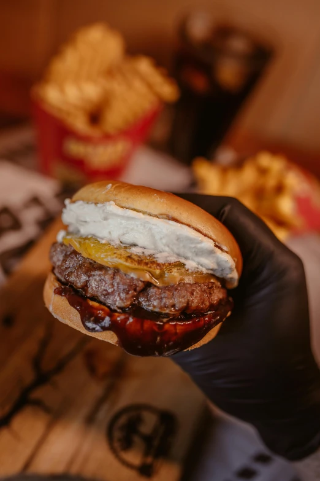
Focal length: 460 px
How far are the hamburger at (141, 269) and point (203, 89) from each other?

They're about 32.4 cm apart.

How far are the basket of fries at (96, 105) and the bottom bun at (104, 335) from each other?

They're about 28.7 cm apart.

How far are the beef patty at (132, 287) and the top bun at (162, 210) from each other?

They're about 4.5 cm apart.

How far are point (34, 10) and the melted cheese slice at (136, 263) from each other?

They're about 53.9 cm apart.

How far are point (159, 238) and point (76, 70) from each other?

They're about 26.7 cm apart.

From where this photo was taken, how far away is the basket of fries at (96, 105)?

Depth: 46.8 cm.

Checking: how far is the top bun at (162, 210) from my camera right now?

Maybe 24.8 cm.

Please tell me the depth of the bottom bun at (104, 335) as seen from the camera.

The depth is 25.6 cm.

